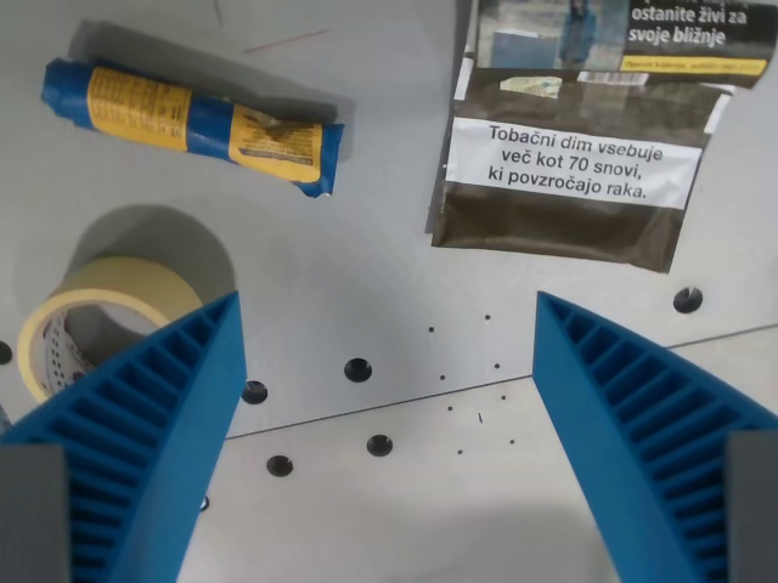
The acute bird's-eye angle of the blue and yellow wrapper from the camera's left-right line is 15 deg.
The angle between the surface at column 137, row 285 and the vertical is 0 deg.
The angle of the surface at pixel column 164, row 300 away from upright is 0 deg.
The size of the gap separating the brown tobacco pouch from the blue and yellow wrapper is 0.059 metres.
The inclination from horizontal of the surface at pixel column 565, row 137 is 5 deg.
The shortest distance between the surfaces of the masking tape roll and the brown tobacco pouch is 0.143 metres.
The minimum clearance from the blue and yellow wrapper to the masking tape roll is 0.075 metres.
